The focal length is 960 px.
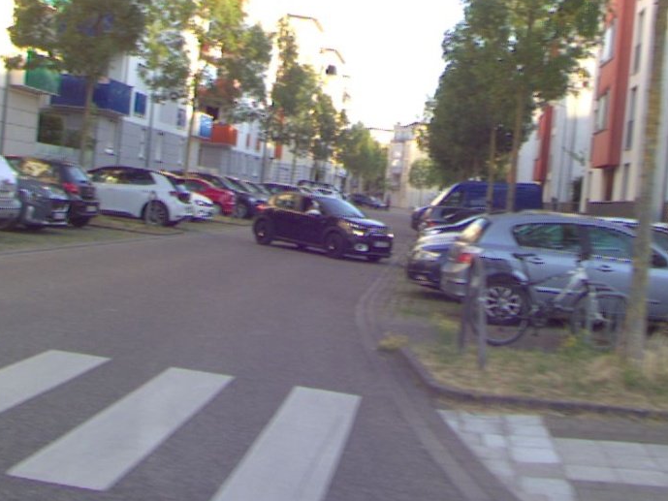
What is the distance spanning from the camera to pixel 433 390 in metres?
7.60

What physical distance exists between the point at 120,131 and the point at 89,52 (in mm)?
19017

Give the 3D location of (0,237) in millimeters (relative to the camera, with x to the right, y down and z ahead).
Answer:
(-6000, -231, 17099)

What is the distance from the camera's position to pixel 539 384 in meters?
7.79

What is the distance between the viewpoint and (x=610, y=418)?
7187 mm

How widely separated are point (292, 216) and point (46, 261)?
10869 mm

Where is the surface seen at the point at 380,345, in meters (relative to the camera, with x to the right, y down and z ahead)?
(0.48, 0.95, 10.03)

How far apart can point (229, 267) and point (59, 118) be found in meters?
21.3

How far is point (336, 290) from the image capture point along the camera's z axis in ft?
52.4

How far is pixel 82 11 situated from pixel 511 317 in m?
17.9

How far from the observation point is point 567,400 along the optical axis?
7.35 m

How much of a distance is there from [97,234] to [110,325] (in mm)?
11929

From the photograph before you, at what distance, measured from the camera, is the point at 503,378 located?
26.1 feet

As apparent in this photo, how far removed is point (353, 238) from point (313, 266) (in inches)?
96.8

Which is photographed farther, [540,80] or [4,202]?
[540,80]

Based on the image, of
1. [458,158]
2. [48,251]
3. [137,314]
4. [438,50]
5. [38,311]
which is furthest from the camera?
[458,158]

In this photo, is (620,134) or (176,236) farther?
(620,134)

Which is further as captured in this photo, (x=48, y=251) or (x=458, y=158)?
(x=458, y=158)

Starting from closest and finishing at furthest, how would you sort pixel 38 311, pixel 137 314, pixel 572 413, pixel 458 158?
pixel 572 413, pixel 38 311, pixel 137 314, pixel 458 158

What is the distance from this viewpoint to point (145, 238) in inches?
865

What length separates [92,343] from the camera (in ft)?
26.8

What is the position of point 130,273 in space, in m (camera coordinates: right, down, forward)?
(-3.04, 0.33, 14.19)

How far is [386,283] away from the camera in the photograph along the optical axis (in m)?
18.3
